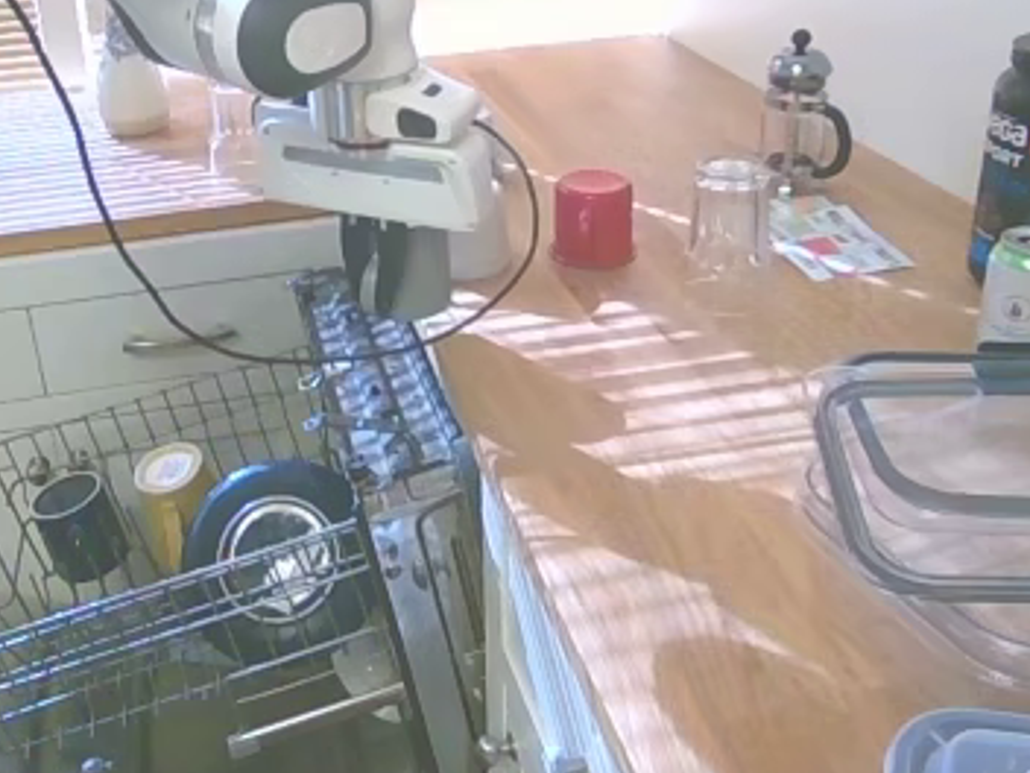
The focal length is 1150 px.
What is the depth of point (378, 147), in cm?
88.4
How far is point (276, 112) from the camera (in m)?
0.936
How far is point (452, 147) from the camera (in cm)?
85.4
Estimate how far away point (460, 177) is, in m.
0.865
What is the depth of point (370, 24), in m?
0.805
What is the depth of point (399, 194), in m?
0.902
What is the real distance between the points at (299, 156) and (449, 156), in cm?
14.0
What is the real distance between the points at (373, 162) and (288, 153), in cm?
7.8
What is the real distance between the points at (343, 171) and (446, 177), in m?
0.090
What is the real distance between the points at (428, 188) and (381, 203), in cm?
4.6
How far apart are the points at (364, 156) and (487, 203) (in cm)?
10.4
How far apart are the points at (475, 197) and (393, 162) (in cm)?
7.3
